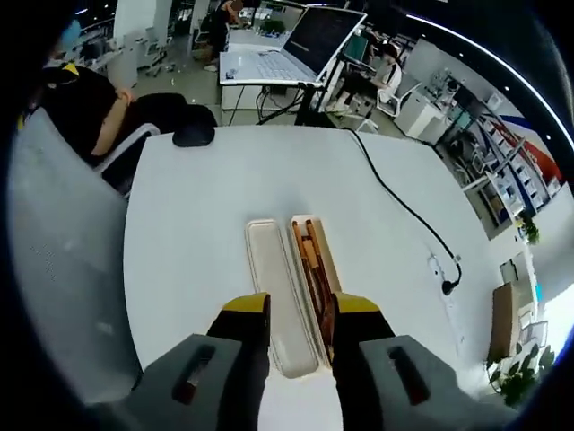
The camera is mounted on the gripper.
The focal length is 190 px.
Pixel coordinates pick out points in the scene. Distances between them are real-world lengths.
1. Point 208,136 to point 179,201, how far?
164 mm
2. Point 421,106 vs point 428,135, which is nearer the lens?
Point 421,106
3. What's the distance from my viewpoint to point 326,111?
2081 mm
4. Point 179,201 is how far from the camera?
280 mm
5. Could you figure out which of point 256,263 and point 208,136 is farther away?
Point 208,136
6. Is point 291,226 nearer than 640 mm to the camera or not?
Yep
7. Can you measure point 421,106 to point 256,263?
3294 mm
